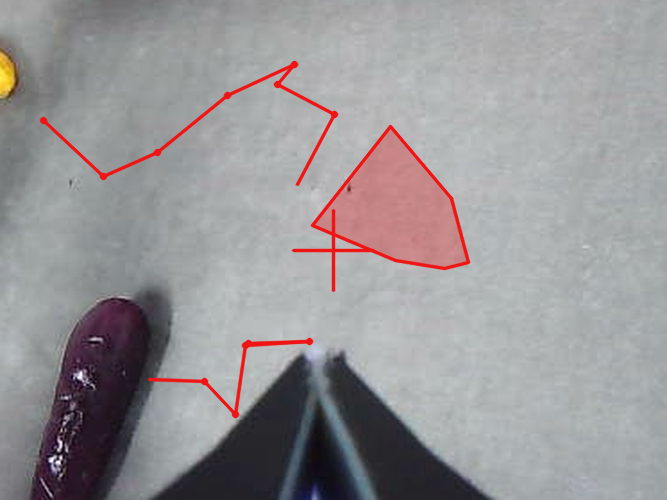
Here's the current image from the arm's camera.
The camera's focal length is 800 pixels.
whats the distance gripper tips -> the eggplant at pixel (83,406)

369 millimetres

